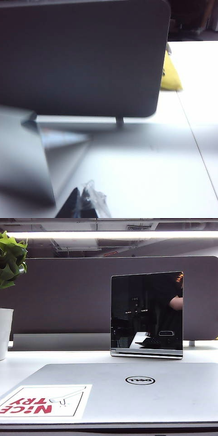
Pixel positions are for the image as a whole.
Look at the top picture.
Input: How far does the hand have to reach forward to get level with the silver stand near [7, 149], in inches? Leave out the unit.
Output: 8.1
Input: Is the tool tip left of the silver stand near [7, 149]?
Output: no
